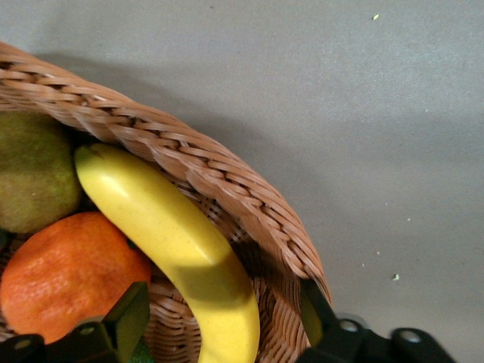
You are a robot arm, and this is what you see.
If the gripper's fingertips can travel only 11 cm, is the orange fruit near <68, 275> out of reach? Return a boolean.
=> False
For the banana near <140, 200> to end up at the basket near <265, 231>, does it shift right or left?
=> right
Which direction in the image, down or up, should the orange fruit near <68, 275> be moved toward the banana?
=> up
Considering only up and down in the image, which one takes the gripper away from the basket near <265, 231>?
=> down
